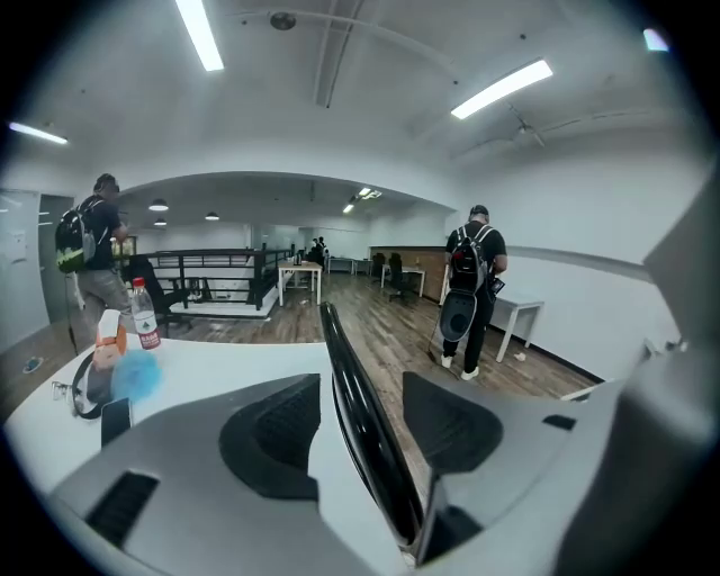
Point (363, 347) sits 6 feet from the camera.
The distance of point (460, 345) from point (411, 190) is about 9 feet.
The camera is separated from point (425, 315) by 11 feet.
Point (460, 345) is at a depth of 7 feet.
The vector from point (425, 315) to point (388, 393) has a length of 7 feet.
Point (464, 174) appears at a camera distance of 9 feet.
In terms of distance to the camera, between point (428, 331) and point (388, 393) the larger belongs to point (428, 331).
Along the camera's viewing axis, point (411, 190) is 9 feet out.
